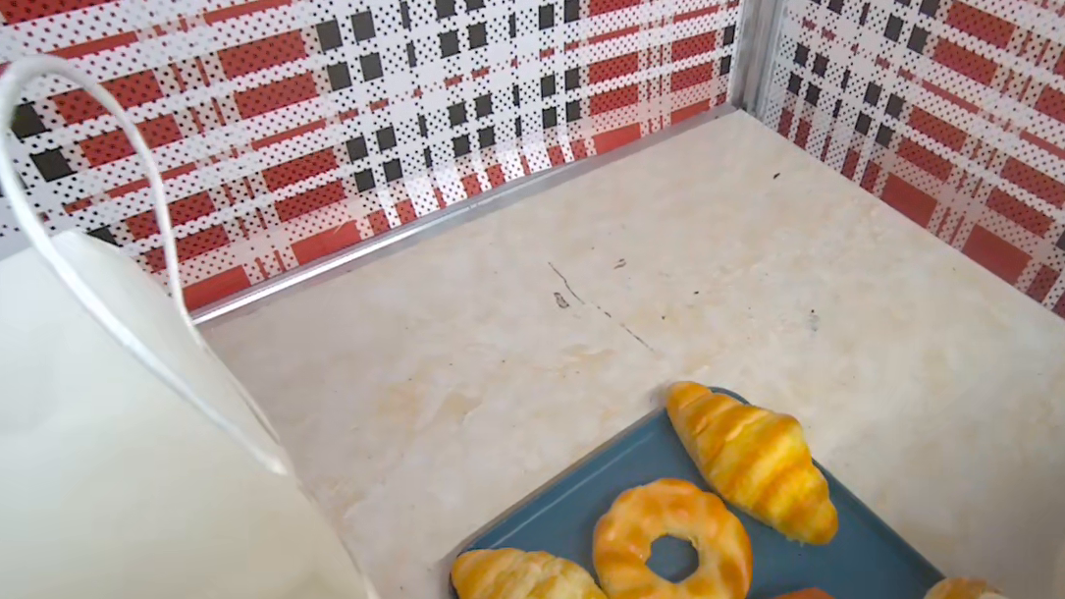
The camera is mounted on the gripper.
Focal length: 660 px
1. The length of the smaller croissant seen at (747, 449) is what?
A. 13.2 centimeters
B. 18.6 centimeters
A
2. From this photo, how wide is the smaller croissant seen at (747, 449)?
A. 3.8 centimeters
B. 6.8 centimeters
B
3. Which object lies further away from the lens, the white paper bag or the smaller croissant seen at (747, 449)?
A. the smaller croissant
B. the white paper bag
A
